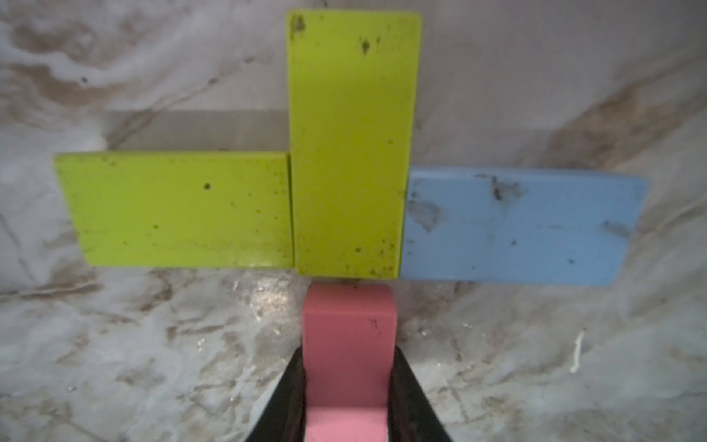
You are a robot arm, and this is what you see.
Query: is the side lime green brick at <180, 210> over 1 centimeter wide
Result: yes
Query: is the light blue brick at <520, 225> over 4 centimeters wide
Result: no
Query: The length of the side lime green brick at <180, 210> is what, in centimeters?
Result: approx. 6.0 centimeters
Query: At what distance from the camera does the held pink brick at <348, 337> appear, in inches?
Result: approx. 2.9 inches
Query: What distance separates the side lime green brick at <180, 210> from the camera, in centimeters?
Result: approx. 6.5 centimeters
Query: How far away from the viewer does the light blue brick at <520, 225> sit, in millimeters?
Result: approx. 65 millimeters
